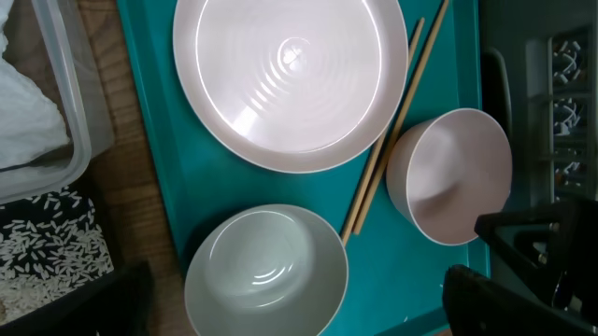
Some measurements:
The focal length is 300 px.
Centering the claw on the white napkin @ [32, 122] means moving it 17.2 centimetres left and 1.4 centimetres up.
Depth-wise, along the approach, the plate @ [291, 65] lies in front of the fingers by 18.9 centimetres.
The distance from the camera to the white napkin @ [32, 122] comes out to 19.3 centimetres.
